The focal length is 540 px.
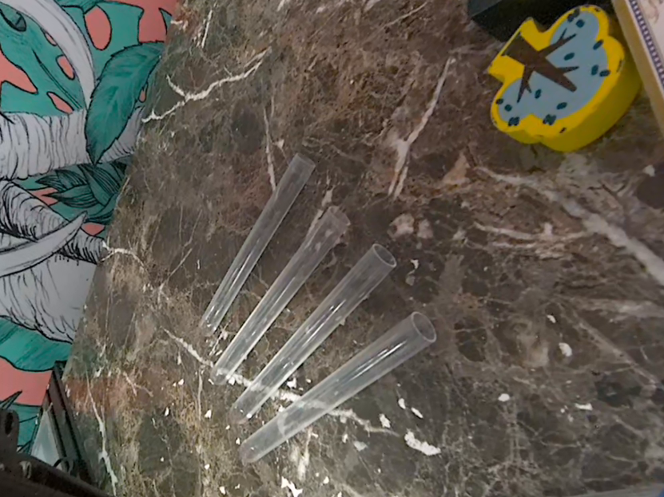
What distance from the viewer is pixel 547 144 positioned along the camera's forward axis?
24.3cm

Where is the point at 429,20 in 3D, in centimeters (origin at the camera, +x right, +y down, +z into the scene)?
(4.9, -11.7, 32.3)

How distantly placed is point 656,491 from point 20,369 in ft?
2.432

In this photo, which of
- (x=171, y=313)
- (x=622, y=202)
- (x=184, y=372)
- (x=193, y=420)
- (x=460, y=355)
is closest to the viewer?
(x=622, y=202)

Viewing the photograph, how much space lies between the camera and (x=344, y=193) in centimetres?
33.8

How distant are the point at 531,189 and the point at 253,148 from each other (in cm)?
23.9

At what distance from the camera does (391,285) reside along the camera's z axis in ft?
0.956

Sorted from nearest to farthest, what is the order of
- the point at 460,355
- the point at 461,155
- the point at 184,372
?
the point at 460,355 < the point at 461,155 < the point at 184,372

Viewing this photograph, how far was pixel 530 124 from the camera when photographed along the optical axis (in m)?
0.241

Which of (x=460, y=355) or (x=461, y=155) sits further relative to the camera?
(x=461, y=155)

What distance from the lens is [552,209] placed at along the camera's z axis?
0.794 feet

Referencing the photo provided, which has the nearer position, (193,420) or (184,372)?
(193,420)

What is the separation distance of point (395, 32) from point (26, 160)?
52.1cm

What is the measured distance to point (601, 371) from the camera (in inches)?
8.37

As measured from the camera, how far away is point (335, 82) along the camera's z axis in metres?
0.373

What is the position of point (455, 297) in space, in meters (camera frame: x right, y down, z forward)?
(0.052, 0.022, 0.262)

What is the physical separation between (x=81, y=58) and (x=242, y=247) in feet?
1.390

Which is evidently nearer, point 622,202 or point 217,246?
point 622,202

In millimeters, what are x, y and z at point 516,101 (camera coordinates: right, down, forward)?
(72, -56, 248)

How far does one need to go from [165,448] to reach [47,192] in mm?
407

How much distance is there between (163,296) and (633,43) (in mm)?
398

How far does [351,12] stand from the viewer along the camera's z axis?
1.244ft

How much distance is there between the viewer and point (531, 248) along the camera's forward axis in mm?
243
